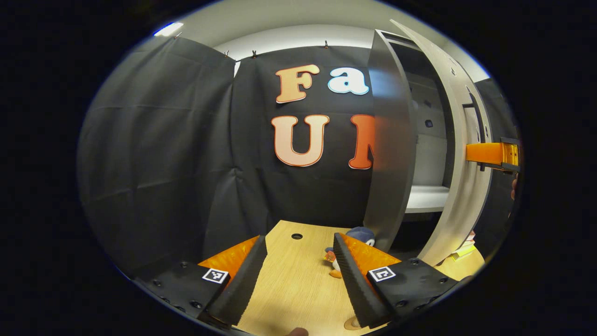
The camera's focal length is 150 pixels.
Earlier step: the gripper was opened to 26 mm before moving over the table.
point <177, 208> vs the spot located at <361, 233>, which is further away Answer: point <177, 208>
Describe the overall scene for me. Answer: A two-fingered gripper with orange and black parts reaches over a light wooden table, where a small toy-like object sits near the right finger. Behind the table, large decorative letters hang on a black curtain. To the right is a grey cabinet with its door open.
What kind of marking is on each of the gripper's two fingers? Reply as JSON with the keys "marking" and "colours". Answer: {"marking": "square printed tag", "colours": ["black", "white"]}
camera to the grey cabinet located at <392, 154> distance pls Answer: 14.0 inches
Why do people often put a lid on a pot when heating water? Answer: A lid keeps heat in, so the water boils sooner.
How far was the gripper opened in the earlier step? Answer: It was opened to 26 mm.
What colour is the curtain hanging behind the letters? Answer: The curtain is black.
